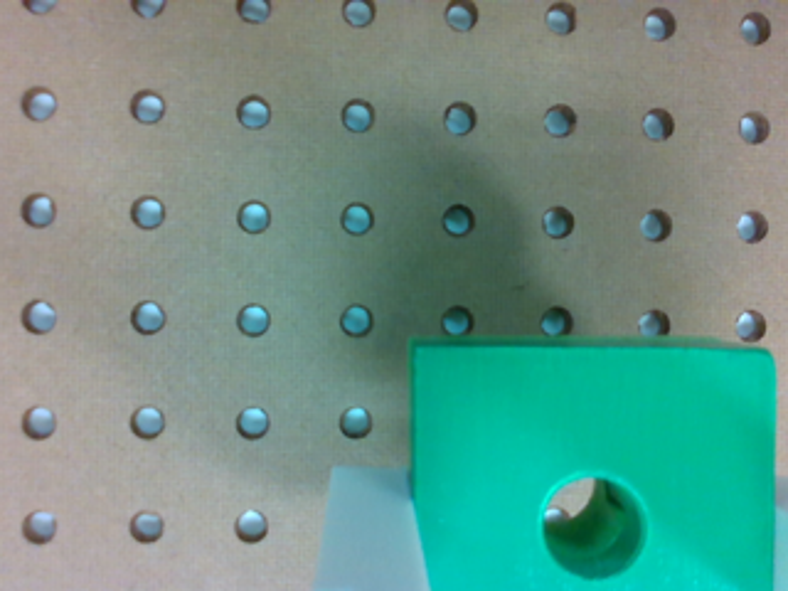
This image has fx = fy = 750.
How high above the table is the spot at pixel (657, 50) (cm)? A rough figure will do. 0 cm
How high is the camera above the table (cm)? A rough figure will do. 19 cm
